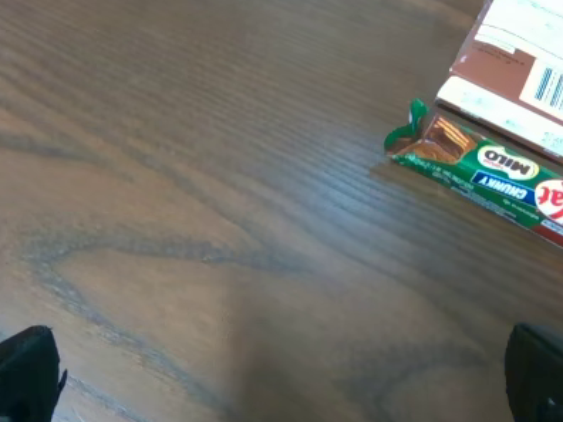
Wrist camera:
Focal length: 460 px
How far from the camera would you say pixel 2,418 is (metres)? Answer in JSON.

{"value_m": 0.085}

How far from the camera would you say pixel 471,405 is (metres)? Answer in JSON.

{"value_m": 0.179}

How far from the camera would you say pixel 152,237 is (metres)? Answer in JSON.

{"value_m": 0.194}

How far from the camera would you say pixel 495,394 is (metres)? Answer in JSON.

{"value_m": 0.182}

How far from the camera would you say pixel 117,350 is (metres)? Answer in JSON.

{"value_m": 0.173}

How far from the camera would you say pixel 360,370 is (metres)? Answer in JSON.

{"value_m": 0.180}

How far into the scene is pixel 50,398, counting from the camera (metres)? Answer in JSON.

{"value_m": 0.096}

